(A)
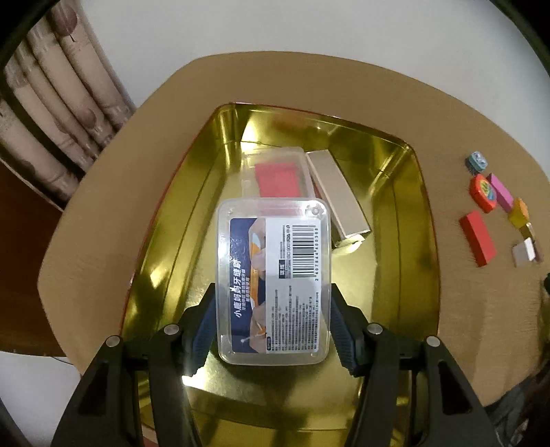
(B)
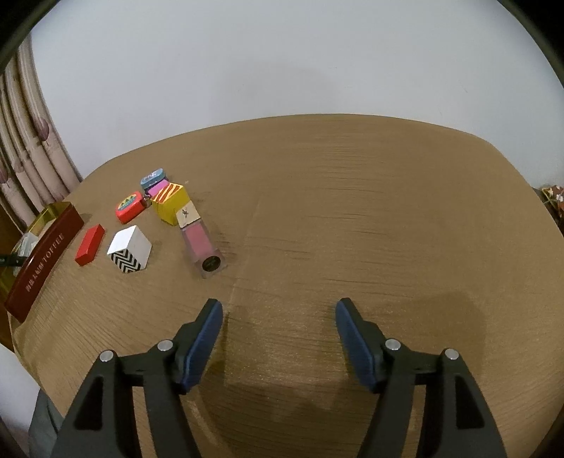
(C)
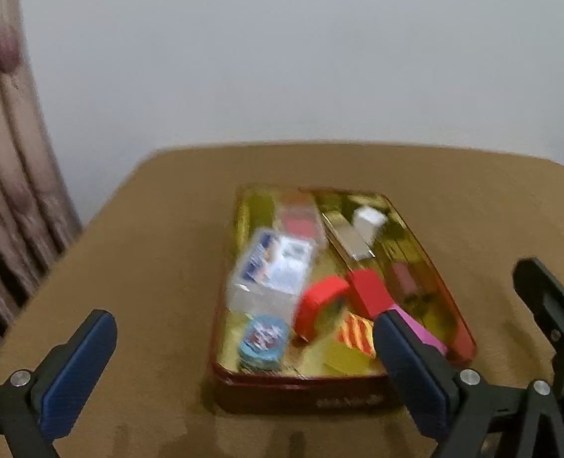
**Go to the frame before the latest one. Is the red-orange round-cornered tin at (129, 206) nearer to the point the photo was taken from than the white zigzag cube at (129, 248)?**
no

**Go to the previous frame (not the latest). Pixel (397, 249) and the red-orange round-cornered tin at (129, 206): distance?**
310 millimetres

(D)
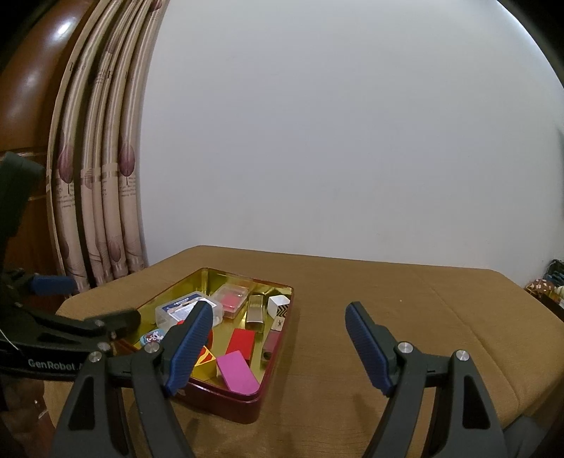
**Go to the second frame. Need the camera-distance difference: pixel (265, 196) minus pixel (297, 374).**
113 millimetres

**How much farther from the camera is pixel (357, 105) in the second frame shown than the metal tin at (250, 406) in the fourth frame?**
224 millimetres

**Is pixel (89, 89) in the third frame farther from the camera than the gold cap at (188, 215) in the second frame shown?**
yes

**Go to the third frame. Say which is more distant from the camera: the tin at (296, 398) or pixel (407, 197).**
pixel (407, 197)

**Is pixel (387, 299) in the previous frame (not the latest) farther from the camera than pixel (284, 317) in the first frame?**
yes

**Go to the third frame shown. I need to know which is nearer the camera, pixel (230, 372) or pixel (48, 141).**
pixel (230, 372)

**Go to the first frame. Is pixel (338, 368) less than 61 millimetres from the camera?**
no

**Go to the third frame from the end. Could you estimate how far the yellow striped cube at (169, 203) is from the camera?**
197 millimetres

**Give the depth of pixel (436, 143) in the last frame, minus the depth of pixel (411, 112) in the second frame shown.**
170 millimetres

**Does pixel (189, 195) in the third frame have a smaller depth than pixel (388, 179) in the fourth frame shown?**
yes

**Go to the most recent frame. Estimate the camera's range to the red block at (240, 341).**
259 millimetres

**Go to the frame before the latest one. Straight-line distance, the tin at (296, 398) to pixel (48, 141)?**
821 millimetres

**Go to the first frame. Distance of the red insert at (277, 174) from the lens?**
161 millimetres

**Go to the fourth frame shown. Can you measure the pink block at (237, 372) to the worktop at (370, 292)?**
354 millimetres

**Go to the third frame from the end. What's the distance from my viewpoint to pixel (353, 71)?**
306 millimetres

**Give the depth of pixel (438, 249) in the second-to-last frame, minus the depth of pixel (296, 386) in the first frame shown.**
216 millimetres

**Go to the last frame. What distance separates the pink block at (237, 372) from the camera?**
191 millimetres

